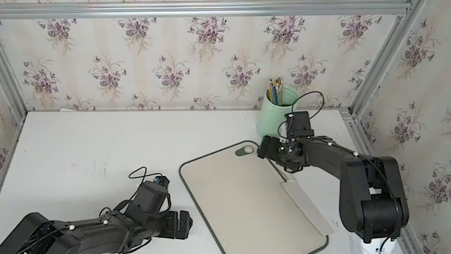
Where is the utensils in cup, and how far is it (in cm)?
(275, 87), 104.9 cm
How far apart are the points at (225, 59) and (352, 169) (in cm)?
63.1
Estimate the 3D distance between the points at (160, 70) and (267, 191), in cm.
51.6
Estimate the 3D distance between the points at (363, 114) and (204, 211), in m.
0.715
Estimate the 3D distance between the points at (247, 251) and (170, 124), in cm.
52.0
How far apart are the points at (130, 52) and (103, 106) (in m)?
0.240
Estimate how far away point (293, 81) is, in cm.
119.7
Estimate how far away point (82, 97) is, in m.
1.234
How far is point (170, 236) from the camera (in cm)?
82.9
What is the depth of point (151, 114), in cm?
125.6
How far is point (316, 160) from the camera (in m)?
0.755
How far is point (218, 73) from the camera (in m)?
1.167
